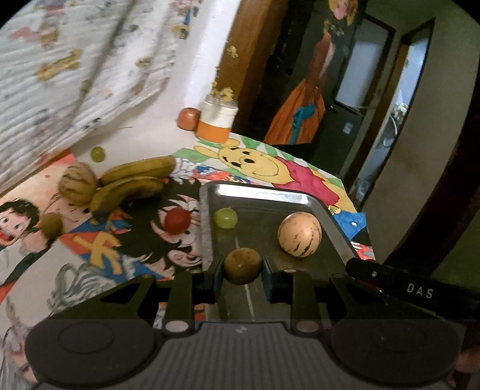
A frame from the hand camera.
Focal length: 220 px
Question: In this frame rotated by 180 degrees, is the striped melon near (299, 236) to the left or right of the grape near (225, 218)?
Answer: left

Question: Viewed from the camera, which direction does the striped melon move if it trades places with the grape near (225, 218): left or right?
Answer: left

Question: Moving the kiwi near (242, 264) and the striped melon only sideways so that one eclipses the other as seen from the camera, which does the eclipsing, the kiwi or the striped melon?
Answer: the kiwi

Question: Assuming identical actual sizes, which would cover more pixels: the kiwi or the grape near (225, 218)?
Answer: the kiwi

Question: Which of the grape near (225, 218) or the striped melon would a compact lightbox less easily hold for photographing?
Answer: the striped melon

